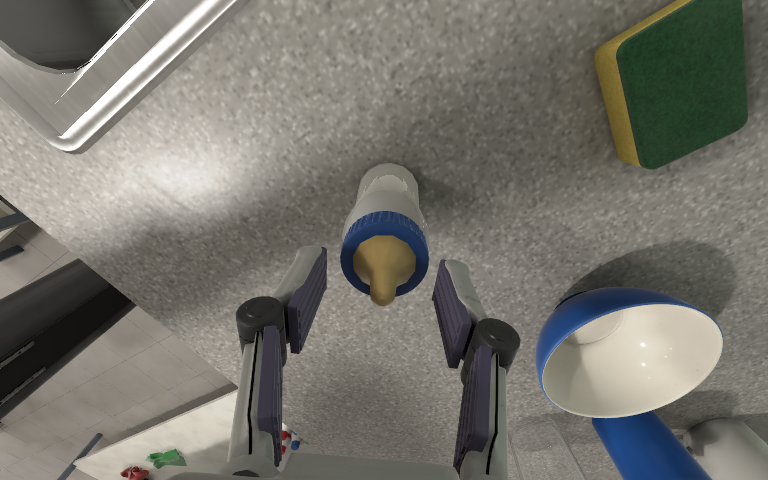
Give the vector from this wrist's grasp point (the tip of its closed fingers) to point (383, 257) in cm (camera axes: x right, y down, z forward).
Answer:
(0.1, -1.4, 0.5)

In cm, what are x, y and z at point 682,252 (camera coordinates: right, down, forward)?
(29.0, 1.2, 28.0)

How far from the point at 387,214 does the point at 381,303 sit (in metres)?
0.050

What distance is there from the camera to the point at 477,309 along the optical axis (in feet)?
0.356

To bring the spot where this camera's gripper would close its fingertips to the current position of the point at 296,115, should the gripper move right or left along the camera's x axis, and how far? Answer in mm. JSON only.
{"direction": "left", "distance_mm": 70}

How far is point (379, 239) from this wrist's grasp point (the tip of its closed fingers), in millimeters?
25

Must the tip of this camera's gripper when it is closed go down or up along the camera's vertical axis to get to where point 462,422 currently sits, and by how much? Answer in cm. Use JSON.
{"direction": "down", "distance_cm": 3.1}

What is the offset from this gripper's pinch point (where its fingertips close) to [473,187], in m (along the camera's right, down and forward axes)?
(0.081, -0.069, 0.123)

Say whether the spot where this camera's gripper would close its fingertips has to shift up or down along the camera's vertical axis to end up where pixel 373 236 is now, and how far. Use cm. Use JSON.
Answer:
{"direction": "up", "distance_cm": 2.4}

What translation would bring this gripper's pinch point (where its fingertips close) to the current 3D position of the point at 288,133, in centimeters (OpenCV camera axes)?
(-7.8, -11.2, 10.7)

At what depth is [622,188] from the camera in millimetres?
254

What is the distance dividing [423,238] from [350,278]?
4.5cm

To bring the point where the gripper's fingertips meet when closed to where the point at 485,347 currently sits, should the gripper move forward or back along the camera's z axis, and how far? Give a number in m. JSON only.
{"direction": "back", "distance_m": 0.042}

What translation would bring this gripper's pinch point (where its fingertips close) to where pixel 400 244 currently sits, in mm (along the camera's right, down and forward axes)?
(10, -20, 10)

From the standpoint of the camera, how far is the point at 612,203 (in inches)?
10.25

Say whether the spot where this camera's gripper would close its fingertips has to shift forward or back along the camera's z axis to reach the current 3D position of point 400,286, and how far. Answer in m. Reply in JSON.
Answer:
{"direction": "forward", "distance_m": 0.025}

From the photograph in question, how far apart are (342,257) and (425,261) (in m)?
0.044

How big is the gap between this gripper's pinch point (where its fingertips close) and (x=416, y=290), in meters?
0.183

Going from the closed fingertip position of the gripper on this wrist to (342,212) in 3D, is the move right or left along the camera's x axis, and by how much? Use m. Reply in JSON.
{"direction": "left", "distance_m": 0.038}

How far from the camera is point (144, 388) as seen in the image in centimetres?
185.5
